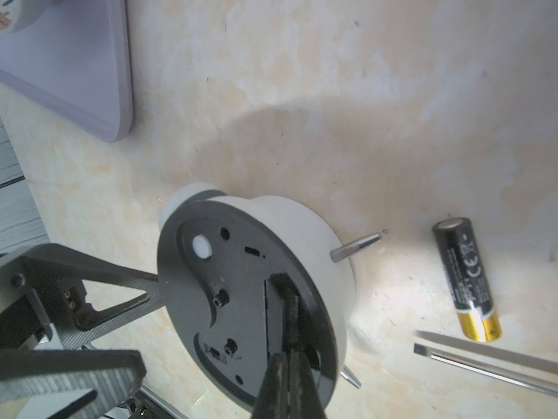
How far is point (343, 46) away from point (451, 185)?
[A] 11.6 inches
[B] 2.9 inches
[C] 5.8 inches
[D] 1.5 inches
[B]
depth from camera for point (30, 261)
[A] 8.9 inches
[B] 5.3 inches
[C] 15.0 inches
[B]
Please report the distance between the lens and point (476, 380).
[A] 2.3 inches
[B] 8.0 inches
[C] 4.3 inches
[D] 1.2 inches
[C]
